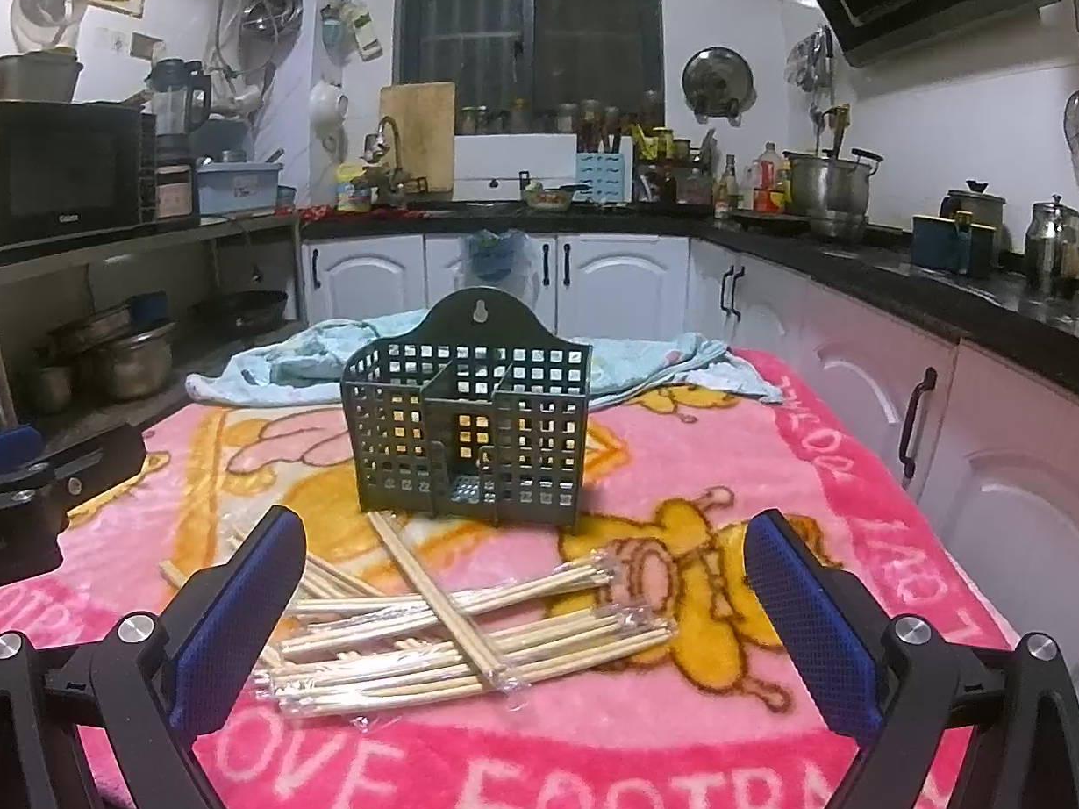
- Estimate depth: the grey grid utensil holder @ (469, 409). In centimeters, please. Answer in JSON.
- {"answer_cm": 36.1}
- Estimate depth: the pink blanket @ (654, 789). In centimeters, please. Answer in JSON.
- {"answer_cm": 17.6}
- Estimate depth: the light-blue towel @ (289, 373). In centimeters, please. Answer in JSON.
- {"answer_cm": 65.8}
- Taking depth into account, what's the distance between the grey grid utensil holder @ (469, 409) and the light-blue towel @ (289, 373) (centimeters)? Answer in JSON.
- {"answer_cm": 40.2}
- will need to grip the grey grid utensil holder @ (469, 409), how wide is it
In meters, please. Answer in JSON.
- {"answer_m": 0.174}
